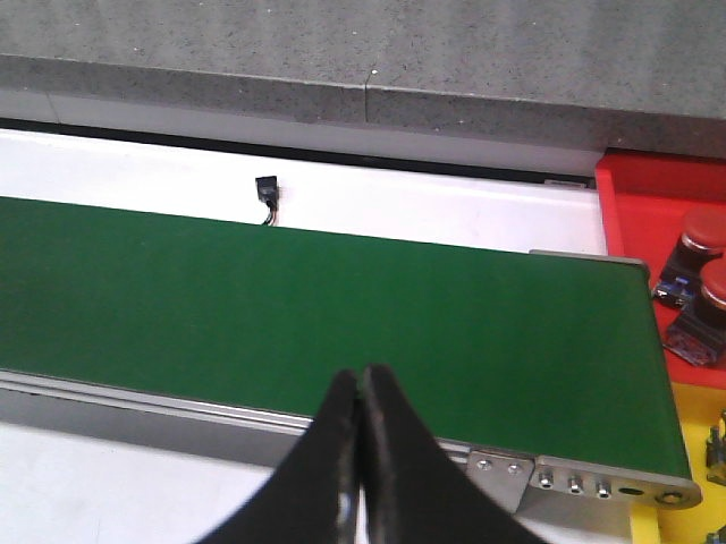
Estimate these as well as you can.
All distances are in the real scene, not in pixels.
| measured distance pixel column 521, row 348 to pixel column 463, row 455 | 7.5 centimetres |
| pixel column 648, row 213 rearward offset from pixel column 501, row 364 | 18.9 centimetres |
| closer to camera (pixel column 134, row 90 vs pixel column 297, row 323) | pixel column 297, row 323 |
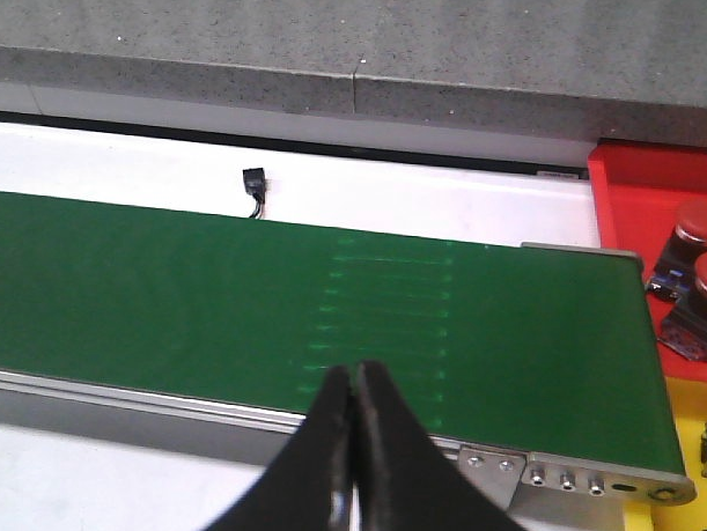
| measured distance pixel column 133, row 290 to pixel column 300, row 511 | 33.4 centimetres |
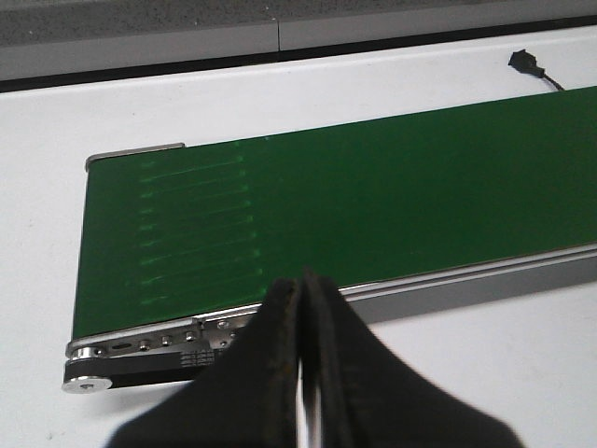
| measured distance pixel column 481, row 233 to pixel column 14, row 342 | 35.8 centimetres |
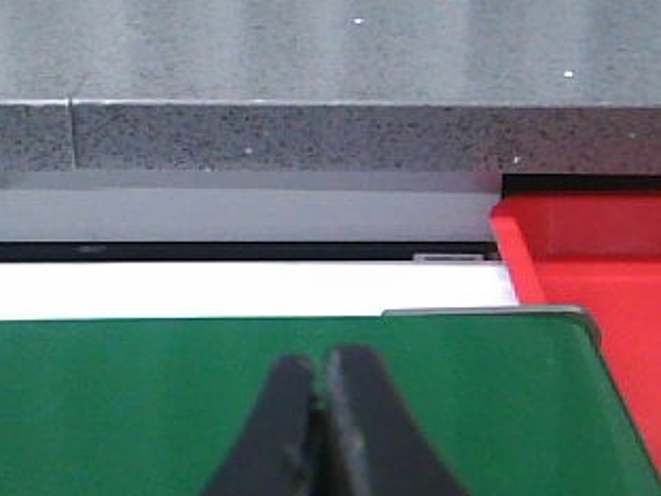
| measured distance pixel column 655, row 234 to pixel column 534, row 397 | 24.6 centimetres |
